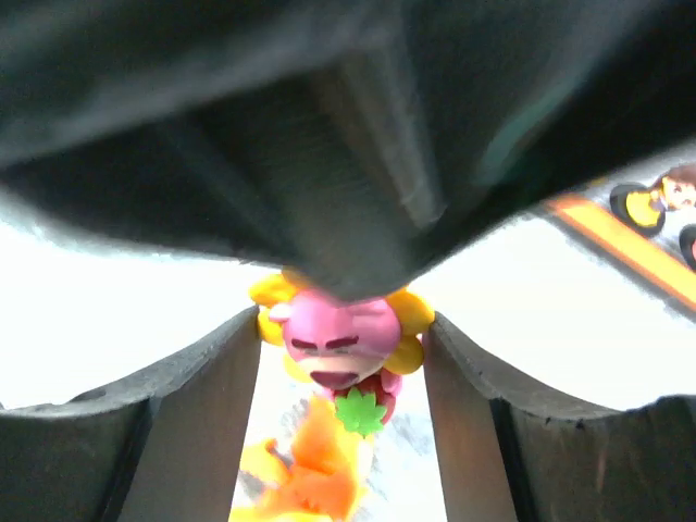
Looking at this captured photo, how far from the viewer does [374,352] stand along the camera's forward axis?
0.401 feet

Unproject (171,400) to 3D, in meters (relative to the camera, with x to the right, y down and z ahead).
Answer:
(-0.034, 0.026, 0.079)

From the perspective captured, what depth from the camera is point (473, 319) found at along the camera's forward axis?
27.7 centimetres

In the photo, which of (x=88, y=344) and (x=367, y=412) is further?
(x=88, y=344)

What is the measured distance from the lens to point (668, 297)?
32.0 centimetres

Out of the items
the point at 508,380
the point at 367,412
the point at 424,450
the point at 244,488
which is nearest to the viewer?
the point at 508,380

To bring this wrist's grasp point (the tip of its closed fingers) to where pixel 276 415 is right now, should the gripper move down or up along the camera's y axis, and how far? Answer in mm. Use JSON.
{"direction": "down", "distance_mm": 67}

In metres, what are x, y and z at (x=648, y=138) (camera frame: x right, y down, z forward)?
(0.029, -0.012, 0.042)

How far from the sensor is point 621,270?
0.318m

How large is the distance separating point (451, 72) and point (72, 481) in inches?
2.72

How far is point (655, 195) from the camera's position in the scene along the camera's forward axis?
0.944 feet

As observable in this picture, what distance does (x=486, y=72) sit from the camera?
0.041 metres

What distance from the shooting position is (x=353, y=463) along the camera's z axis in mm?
197

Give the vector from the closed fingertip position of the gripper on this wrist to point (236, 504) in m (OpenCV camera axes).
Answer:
(-0.055, 0.105, 0.065)

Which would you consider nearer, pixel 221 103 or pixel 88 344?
pixel 221 103

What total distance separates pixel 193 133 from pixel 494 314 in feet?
0.875

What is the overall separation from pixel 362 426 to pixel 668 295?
0.299 metres

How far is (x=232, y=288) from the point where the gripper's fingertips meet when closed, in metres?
0.118

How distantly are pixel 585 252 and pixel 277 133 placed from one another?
1.064 ft

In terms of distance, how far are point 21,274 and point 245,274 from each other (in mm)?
115

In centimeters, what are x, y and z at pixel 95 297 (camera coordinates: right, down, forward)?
(-14.1, 2.1, 22.8)

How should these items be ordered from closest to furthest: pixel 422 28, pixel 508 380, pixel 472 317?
1. pixel 422 28
2. pixel 508 380
3. pixel 472 317

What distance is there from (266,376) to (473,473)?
16.9 centimetres

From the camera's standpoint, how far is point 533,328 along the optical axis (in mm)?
285

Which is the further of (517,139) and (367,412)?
(367,412)

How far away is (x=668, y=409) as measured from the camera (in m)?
0.036

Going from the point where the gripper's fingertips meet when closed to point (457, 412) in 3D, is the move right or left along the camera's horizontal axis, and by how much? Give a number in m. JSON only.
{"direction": "right", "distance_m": 0.029}
